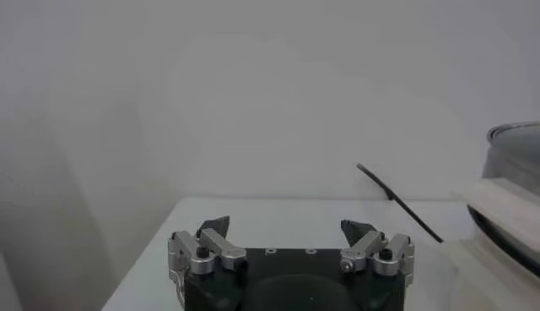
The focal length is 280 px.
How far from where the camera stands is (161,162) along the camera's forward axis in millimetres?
564

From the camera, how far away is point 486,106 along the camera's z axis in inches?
20.21

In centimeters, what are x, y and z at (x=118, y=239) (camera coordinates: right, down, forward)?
(-34.6, 18.7, 62.3)

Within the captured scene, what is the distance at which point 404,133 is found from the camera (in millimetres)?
539

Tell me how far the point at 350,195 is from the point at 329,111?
0.611 ft

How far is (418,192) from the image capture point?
0.588 meters

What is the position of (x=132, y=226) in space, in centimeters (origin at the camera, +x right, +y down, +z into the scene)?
(-30.8, 15.3, 61.2)

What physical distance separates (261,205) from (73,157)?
1.292 ft

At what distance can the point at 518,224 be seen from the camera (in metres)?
0.176

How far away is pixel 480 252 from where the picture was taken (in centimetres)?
23.5

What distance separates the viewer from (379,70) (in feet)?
1.622

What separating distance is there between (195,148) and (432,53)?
18.44 inches

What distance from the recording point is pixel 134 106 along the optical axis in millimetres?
525

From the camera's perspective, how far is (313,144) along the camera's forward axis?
549 millimetres

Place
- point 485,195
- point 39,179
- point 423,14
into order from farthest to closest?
1. point 39,179
2. point 423,14
3. point 485,195

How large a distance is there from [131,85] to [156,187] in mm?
208

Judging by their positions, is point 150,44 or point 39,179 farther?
point 39,179

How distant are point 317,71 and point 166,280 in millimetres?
410

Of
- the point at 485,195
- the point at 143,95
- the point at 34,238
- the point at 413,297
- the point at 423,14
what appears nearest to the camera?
the point at 485,195

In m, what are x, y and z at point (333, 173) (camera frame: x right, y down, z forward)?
(0.128, 0.035, 0.570)

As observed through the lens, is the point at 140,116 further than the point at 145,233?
No

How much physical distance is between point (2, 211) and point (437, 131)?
0.919m

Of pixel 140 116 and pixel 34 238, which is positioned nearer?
pixel 140 116
